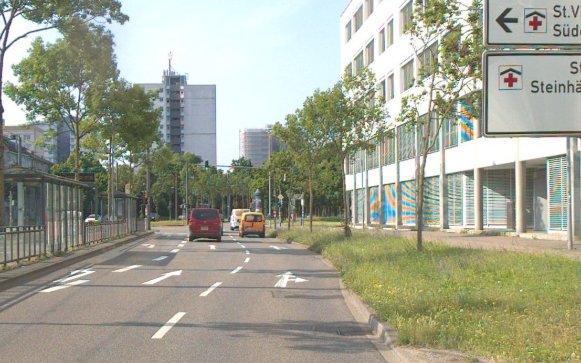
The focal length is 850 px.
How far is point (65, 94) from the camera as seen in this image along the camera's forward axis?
3481 centimetres

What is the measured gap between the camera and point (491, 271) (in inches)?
652

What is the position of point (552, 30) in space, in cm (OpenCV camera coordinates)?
(317, -174, 1056)

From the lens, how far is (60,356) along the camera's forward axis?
29.6ft

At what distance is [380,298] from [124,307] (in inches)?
165

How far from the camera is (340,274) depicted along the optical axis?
22247 millimetres

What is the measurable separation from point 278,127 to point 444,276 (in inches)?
1394

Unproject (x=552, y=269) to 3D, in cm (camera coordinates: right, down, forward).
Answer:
(490, 158, 1616)

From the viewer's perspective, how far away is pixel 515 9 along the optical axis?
10505mm

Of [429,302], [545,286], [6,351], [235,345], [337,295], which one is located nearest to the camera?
[6,351]

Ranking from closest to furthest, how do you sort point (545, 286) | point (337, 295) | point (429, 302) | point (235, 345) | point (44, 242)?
point (235, 345) → point (429, 302) → point (545, 286) → point (337, 295) → point (44, 242)

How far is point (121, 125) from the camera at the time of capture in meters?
38.5

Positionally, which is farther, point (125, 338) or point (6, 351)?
point (125, 338)

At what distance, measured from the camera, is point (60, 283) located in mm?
18361

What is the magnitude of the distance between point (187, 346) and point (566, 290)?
580 cm

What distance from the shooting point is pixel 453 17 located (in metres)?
13.7

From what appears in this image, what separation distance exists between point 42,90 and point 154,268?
48.1 ft

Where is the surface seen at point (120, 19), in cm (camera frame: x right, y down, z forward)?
(-477, -433, 2373)

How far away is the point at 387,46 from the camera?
5996cm

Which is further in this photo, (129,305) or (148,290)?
(148,290)

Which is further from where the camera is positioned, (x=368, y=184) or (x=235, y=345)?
(x=368, y=184)

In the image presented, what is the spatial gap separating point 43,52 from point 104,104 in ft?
11.3

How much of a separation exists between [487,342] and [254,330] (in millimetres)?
3223
